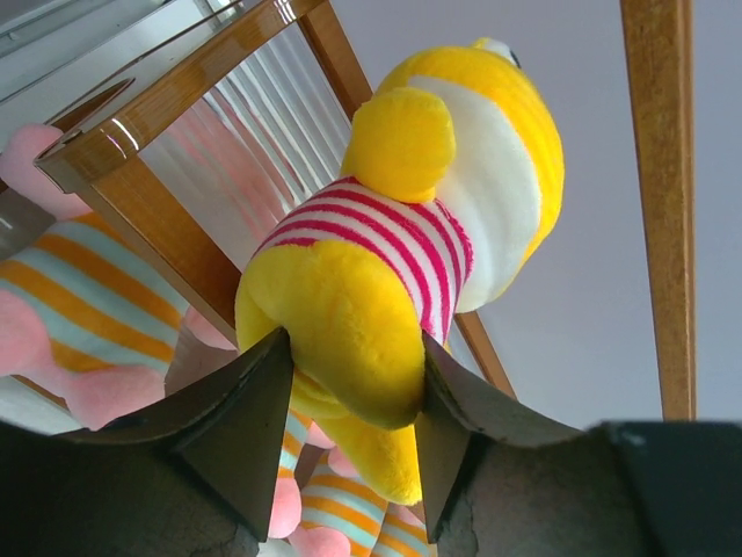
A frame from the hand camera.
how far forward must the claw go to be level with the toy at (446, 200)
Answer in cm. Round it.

About 3 cm, forward only.

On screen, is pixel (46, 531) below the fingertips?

Yes.

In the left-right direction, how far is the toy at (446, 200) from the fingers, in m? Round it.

Best guess: 0.03 m right.

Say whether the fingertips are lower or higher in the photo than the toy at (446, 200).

In the photo, the fingertips appear lower than the toy at (446, 200).

